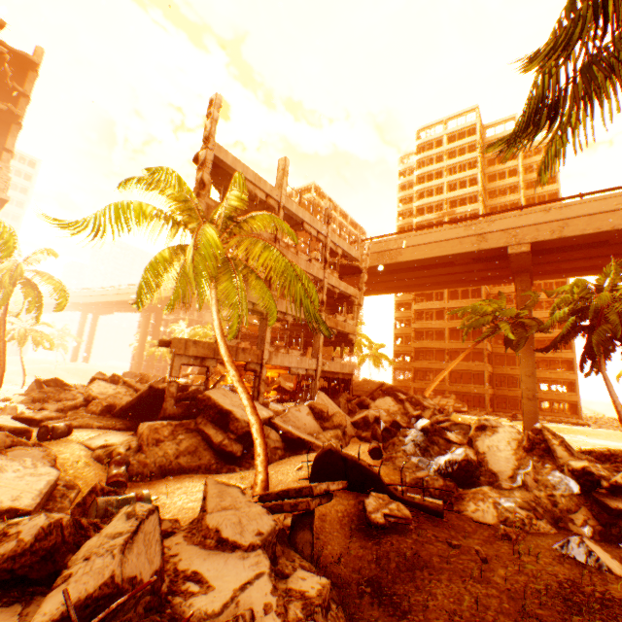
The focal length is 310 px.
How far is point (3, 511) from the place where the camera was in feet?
18.1

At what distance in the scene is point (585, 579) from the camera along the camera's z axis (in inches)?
233

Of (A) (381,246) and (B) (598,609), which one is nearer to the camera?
(B) (598,609)

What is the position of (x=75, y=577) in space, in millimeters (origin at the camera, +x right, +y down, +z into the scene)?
(-2214, 2506, 2922)

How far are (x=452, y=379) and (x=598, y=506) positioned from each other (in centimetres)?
5370

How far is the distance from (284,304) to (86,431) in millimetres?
10476

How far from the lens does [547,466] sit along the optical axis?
9727 millimetres

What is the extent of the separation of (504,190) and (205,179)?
54.8 m

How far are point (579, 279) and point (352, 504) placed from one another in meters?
20.8

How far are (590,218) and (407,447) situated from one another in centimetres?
2543

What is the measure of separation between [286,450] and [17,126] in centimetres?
4007

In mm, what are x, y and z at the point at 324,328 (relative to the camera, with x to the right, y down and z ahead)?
(317, 434, 7516)

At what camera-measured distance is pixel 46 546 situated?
3328 millimetres

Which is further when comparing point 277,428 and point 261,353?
point 261,353

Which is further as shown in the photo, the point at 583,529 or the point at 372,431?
the point at 372,431

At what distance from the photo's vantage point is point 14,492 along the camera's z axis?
6055 mm

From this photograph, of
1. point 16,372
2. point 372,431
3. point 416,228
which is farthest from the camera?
point 16,372

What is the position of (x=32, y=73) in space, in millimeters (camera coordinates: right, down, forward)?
(-27797, -23722, 31047)

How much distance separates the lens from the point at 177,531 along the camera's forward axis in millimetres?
5426

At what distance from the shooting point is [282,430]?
39.0 ft

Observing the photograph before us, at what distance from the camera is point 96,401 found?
1448 centimetres

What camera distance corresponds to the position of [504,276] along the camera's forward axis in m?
36.1

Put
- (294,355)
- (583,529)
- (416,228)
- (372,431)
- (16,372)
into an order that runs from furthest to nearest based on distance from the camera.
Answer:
(16,372), (416,228), (294,355), (372,431), (583,529)
